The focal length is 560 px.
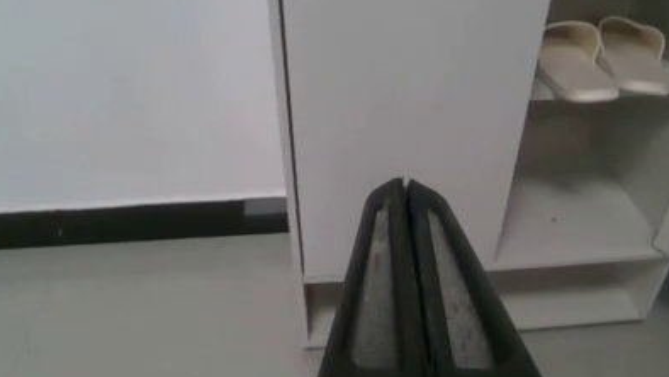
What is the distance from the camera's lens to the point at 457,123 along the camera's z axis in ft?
1.757

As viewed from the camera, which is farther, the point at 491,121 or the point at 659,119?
the point at 659,119

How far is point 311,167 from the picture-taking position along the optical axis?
1.786 feet

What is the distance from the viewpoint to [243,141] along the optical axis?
0.823m

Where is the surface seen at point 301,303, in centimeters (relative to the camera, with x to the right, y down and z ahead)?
(-4.0, 13.8, 65.9)

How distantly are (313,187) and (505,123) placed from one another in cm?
20.0

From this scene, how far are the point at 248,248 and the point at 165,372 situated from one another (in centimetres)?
23.5

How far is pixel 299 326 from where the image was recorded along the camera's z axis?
69.3cm

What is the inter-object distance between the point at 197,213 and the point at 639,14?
68.6 cm

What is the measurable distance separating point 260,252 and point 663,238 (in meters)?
0.564

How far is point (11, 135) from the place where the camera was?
2.589 feet

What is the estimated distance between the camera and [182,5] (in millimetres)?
707

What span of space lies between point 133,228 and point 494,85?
613 mm

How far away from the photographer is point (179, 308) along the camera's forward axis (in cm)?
79.4

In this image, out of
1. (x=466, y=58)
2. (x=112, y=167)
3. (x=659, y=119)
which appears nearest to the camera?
(x=466, y=58)

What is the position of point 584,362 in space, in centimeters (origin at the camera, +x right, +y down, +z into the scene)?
(33.1, 23.0, 70.5)

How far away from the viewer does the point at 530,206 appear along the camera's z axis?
0.749 m

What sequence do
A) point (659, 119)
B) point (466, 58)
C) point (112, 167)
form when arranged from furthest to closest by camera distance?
point (112, 167) → point (659, 119) → point (466, 58)

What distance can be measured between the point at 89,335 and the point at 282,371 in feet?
0.909

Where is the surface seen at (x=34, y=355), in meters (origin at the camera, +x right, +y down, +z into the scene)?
(-0.400, 0.224, 0.742)

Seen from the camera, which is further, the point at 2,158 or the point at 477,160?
the point at 2,158

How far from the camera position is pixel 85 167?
32.57 inches

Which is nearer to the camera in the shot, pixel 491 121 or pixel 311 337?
pixel 491 121
